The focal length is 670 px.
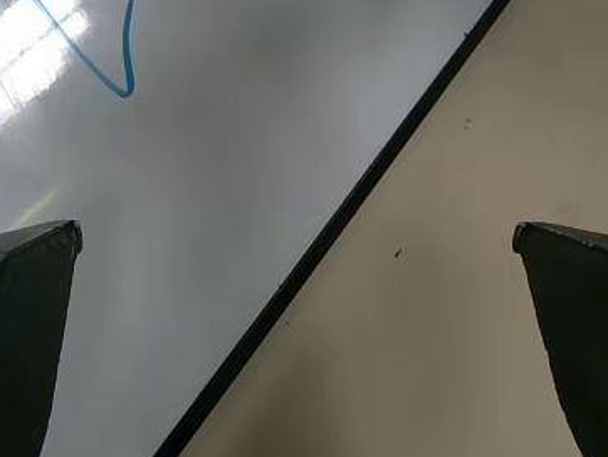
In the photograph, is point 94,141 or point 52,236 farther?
point 94,141

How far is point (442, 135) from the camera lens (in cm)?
19.3

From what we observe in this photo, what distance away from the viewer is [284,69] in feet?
0.57

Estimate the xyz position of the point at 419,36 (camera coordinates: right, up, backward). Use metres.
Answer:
(0.034, 0.058, -0.198)

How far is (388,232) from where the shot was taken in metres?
0.18

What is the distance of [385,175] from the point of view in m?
0.18

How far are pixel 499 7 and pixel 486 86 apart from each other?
0.03m

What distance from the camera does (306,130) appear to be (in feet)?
0.58

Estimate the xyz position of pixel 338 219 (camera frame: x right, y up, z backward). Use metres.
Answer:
(0.009, 0.003, -0.177)

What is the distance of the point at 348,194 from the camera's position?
0.18 m

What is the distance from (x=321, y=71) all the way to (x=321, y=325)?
2.69 inches

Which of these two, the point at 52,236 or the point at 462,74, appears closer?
the point at 52,236

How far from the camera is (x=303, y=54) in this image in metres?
0.18

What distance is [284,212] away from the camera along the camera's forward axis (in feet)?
0.56

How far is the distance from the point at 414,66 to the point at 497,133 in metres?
0.03

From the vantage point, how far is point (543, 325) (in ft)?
0.33

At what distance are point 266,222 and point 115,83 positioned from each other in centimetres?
5.0

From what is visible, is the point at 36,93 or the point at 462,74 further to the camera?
the point at 462,74

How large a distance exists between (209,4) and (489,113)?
8.7cm

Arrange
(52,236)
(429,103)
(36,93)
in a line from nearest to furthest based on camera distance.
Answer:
(52,236) < (36,93) < (429,103)

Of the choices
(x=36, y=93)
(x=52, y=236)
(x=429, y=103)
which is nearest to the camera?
(x=52, y=236)

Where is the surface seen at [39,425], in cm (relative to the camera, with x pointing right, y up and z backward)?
(-3.3, -2.5, -8.2)

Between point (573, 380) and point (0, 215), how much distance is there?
11.1 centimetres
